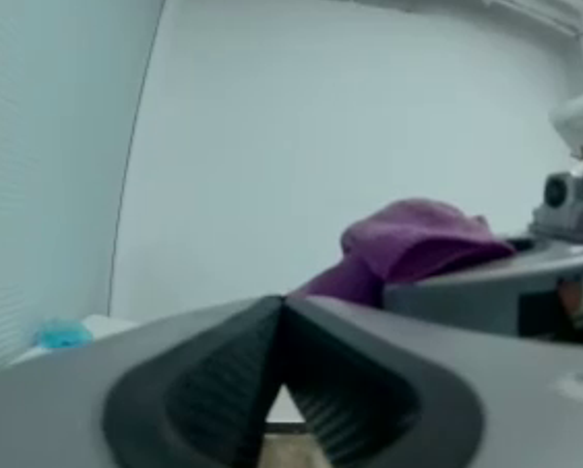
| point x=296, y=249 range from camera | 157 centimetres |
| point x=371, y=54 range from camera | 169 centimetres |
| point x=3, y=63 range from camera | 45 centimetres |
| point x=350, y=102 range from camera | 165 centimetres |
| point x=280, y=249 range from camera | 155 centimetres |
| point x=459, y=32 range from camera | 183 centimetres |
